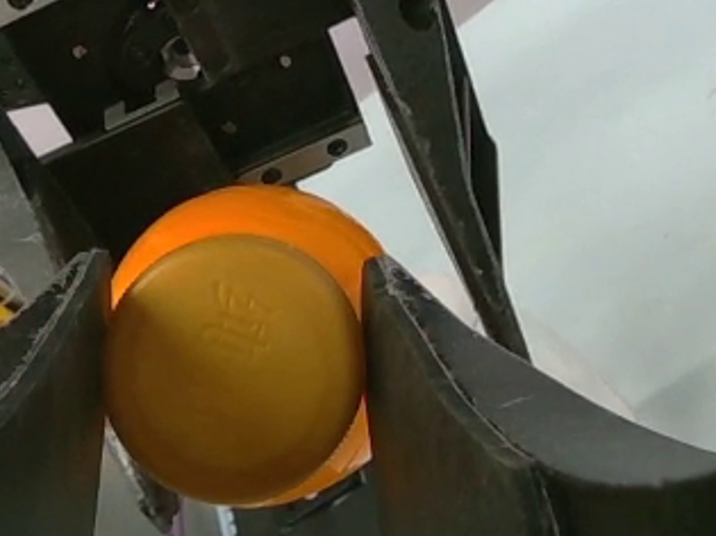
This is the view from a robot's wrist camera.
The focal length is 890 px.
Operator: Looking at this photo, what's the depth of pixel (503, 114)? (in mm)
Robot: about 748 millimetres
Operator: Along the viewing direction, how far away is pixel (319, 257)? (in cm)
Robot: about 15.9 centimetres
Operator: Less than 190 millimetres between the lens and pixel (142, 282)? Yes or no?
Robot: yes
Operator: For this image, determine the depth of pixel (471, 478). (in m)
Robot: about 0.082 metres
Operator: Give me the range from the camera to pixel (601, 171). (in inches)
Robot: about 26.3 inches
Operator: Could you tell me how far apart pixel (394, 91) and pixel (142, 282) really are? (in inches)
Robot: about 3.1 inches
